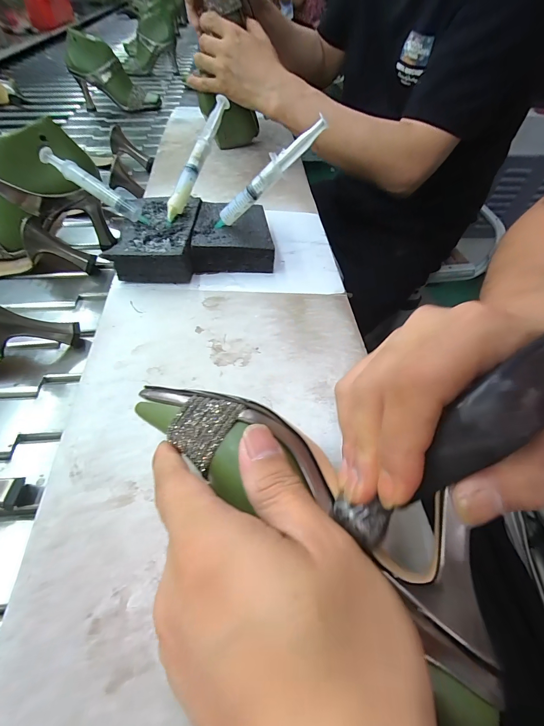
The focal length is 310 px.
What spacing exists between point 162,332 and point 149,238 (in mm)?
118

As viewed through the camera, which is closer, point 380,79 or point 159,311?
point 159,311

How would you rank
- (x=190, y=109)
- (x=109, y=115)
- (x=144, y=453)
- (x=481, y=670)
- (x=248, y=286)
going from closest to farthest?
1. (x=481, y=670)
2. (x=144, y=453)
3. (x=248, y=286)
4. (x=190, y=109)
5. (x=109, y=115)

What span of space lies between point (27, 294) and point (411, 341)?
485 mm

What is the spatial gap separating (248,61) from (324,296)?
1.331ft

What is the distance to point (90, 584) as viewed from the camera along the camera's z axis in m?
0.179

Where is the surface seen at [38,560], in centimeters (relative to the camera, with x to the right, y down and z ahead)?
(-13.7, 11.6, 18.4)

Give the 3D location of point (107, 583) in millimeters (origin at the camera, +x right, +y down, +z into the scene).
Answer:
(-94, 126, 179)

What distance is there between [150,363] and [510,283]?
29.6cm

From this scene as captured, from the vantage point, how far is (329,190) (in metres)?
0.647

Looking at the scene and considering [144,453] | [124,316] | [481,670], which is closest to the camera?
[481,670]

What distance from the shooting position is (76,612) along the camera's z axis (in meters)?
0.171

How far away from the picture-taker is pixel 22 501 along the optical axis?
0.254 meters

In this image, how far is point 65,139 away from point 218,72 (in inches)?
10.24

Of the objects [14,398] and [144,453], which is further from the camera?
[14,398]

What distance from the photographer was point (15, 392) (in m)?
0.318

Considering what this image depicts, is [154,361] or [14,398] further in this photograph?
[14,398]

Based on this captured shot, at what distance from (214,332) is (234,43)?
1.528 ft

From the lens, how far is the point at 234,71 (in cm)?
46.7

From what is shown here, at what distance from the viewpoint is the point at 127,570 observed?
0.183 metres

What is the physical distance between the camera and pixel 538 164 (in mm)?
1119

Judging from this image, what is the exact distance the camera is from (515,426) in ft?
0.357

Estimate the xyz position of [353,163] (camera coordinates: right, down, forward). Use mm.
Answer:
(123, -299, 471)
